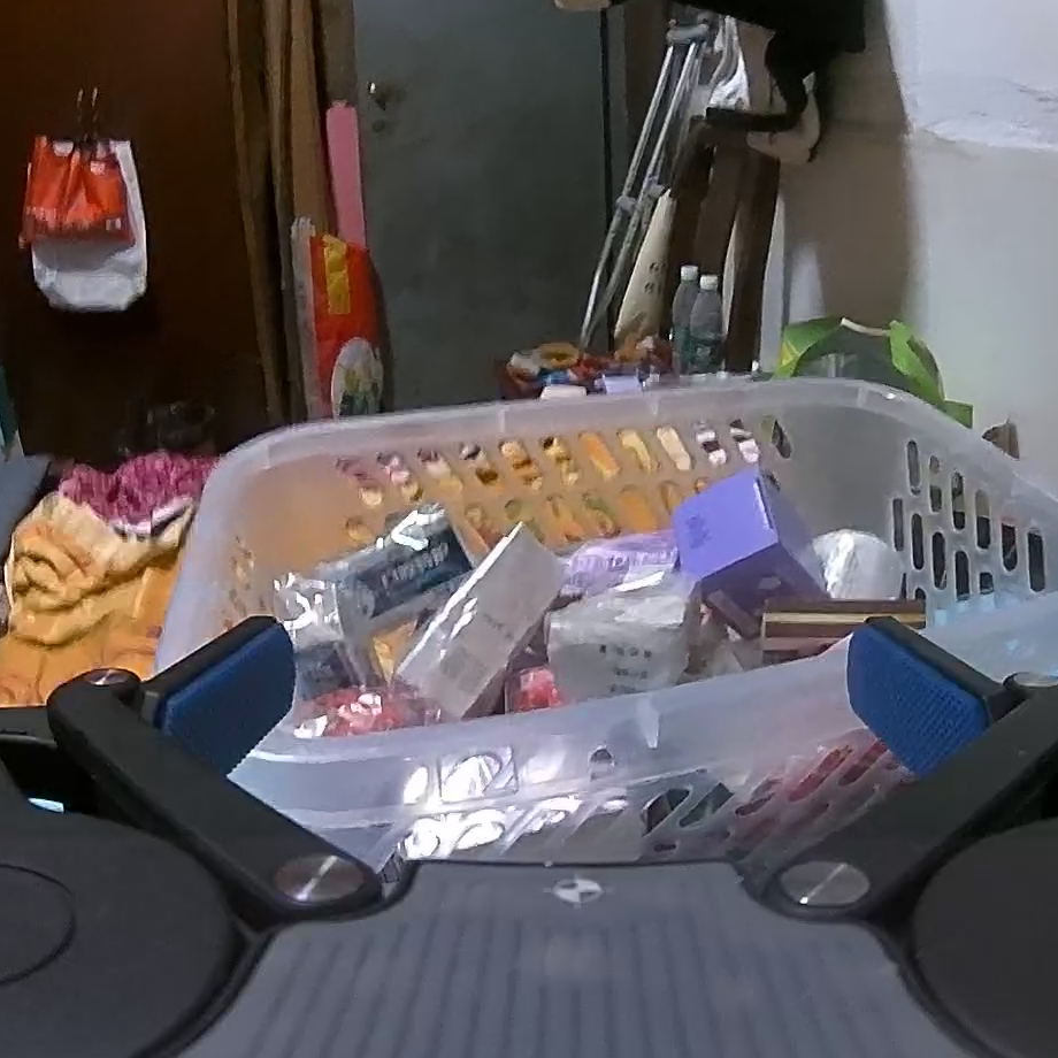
> Suppose a sheet of paper hides the photo's right half. Would most of the purple box at (737, 535) be hidden?
yes
> Does the purple box at (737, 535) appear somewhere other than left of the photo's centre?
yes
